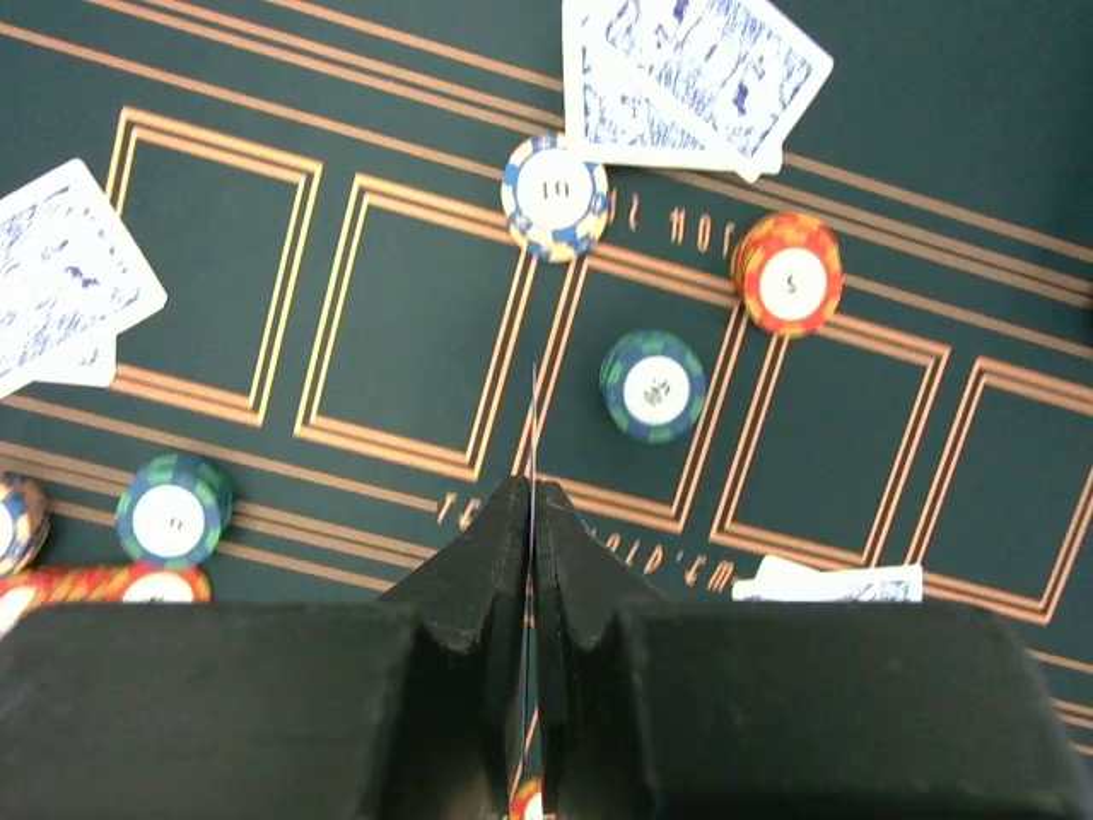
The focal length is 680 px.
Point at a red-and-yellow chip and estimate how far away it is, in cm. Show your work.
Position in the image: (788, 265)
Edge pixels: (775, 214), (800, 336)
Size in the image = √((800 − 775)² + (336 − 214)²) = 125 px
Physical size ≈ 5.0 cm
Distance from the camera = focal length × physical size / size in the image = 680 × 5.0 / 125 = 27.2 cm
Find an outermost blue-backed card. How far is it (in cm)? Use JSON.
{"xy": [77, 281], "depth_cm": 26.5}
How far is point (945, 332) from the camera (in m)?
0.29
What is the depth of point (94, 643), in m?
0.03
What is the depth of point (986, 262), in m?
0.29
